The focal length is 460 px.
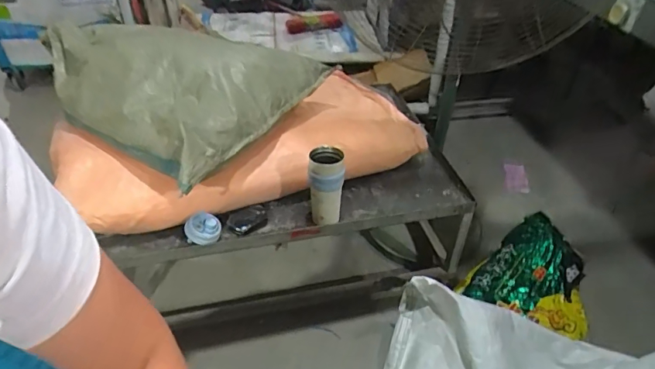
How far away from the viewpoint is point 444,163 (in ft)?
4.174

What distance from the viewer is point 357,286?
1.366 m

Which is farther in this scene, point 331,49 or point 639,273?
point 331,49

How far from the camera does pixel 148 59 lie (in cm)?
113.2

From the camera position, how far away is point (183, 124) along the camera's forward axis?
3.358 feet

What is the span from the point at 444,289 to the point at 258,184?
0.577 m

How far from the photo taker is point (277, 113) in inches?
44.02

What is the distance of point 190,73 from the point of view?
1089 mm

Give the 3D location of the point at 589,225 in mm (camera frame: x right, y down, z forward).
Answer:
(1112, 176, 1935)

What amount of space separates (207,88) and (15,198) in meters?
0.928

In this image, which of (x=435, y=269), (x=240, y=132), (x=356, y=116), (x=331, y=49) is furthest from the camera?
(x=331, y=49)

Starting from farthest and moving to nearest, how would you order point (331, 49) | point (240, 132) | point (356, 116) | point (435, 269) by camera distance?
point (331, 49)
point (435, 269)
point (356, 116)
point (240, 132)

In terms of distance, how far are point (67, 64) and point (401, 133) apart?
2.968 feet

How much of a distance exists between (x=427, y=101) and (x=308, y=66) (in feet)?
2.484

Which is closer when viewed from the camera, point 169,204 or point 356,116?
point 169,204

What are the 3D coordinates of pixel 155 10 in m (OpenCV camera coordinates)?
(-0.926, -0.934, 2.453)

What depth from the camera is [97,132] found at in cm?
109.2

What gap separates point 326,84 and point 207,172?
0.560m

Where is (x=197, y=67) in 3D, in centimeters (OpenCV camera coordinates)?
(-31.4, -28.2, 110.4)

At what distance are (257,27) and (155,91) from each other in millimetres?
1834

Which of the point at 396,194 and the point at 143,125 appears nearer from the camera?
the point at 143,125

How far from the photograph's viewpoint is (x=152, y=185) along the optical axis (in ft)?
3.599

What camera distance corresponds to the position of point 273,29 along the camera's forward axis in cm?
280.5
